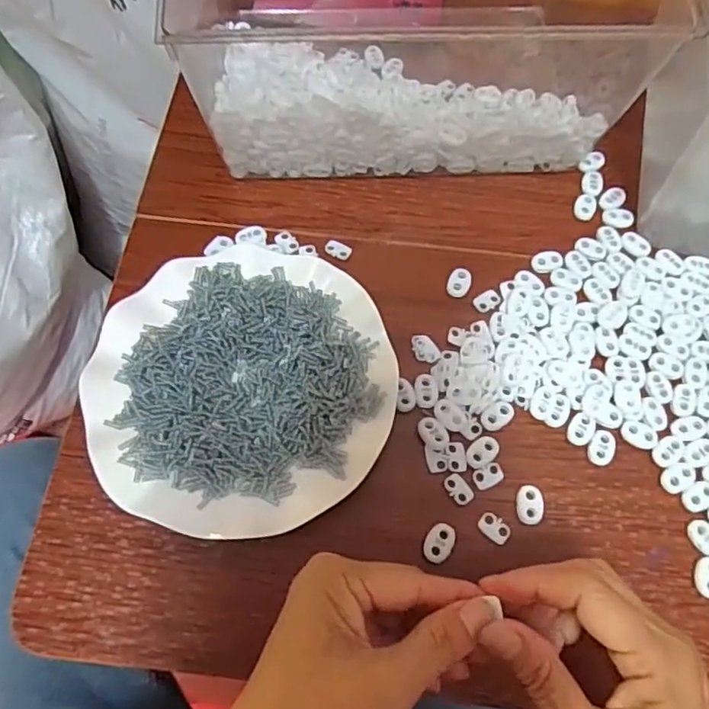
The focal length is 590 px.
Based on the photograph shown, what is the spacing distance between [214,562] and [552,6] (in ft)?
1.799

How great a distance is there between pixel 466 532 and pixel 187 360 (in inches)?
7.87

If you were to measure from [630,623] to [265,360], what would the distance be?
240 millimetres

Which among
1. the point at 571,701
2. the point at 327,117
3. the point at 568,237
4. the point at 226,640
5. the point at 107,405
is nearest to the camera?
the point at 571,701

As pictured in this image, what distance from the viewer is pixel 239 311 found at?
0.379m

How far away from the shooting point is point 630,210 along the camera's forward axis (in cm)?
44.1

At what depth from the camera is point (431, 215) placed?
448 millimetres

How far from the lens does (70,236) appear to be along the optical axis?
2.385 feet

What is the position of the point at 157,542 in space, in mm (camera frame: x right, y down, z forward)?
(-115, 110, 342)

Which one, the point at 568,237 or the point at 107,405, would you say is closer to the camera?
the point at 107,405

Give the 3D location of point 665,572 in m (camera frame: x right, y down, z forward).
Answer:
(0.181, 0.127, 0.341)

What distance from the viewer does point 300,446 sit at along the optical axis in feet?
1.148

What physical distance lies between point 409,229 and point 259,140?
125 mm

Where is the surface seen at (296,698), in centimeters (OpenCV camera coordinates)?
(-2.3, 13.5, 22.9)

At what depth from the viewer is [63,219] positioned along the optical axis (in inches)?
27.75

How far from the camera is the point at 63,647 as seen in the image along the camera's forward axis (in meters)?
0.319

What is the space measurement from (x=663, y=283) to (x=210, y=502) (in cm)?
33.8

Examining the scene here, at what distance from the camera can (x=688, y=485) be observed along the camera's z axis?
0.357 meters

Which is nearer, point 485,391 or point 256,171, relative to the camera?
point 485,391

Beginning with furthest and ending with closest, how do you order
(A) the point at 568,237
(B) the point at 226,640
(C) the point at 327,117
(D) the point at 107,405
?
(A) the point at 568,237
(C) the point at 327,117
(D) the point at 107,405
(B) the point at 226,640

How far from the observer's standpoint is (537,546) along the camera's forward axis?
0.344m

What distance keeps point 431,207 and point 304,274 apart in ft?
0.412
